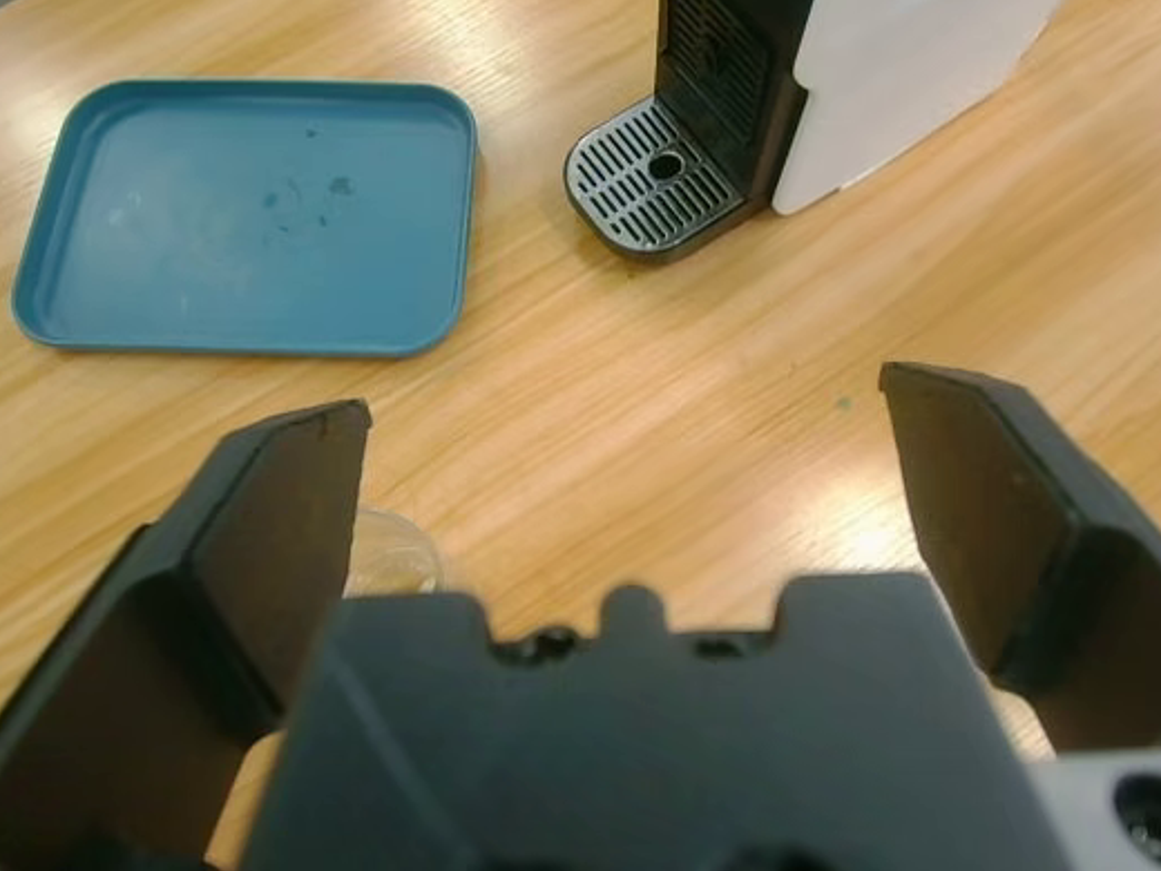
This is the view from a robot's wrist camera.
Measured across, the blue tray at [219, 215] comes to 24.1cm.
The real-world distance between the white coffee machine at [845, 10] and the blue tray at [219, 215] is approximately 33.7cm.
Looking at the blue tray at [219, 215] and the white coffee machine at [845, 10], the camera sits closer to the white coffee machine.
